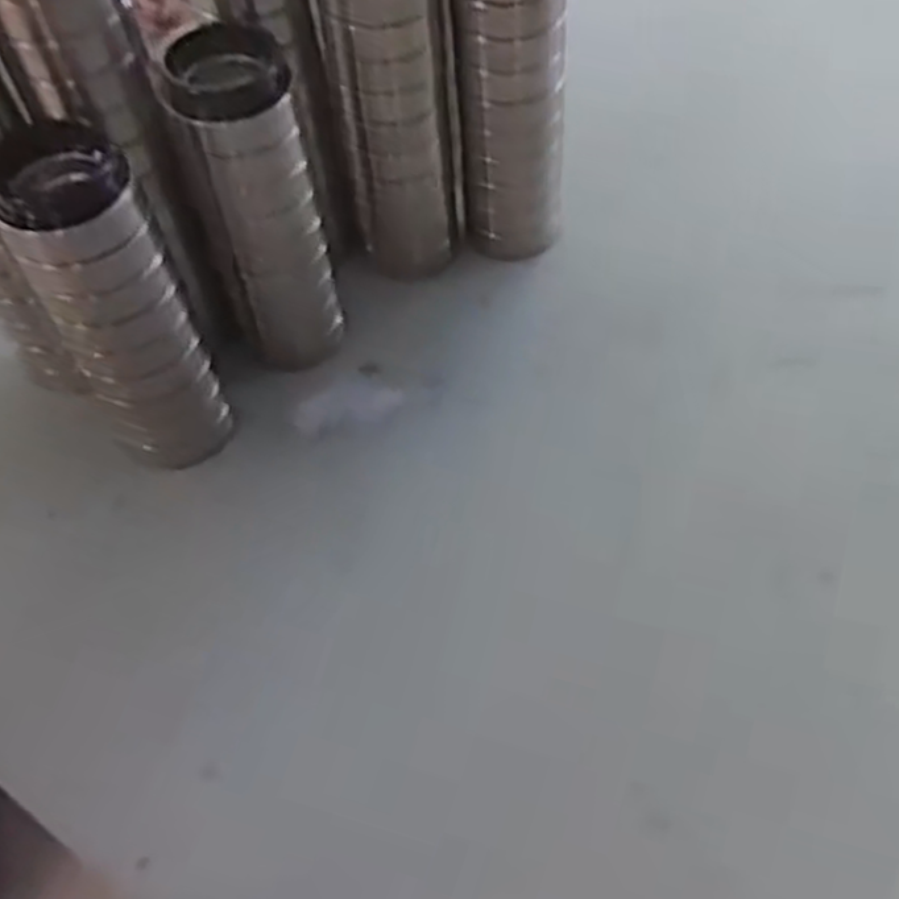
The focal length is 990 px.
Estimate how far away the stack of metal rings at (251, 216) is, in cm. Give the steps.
Edge pixels: (205, 22), (314, 366)
Real size ~ 20.8 cm
Apparent size = sqrt((314 - 205)**2 + (366 - 22)**2) = 361 px
Distance from the camera = focal length * real size / apparent size = 990 * 20.8 / 361 = 57.0 cm
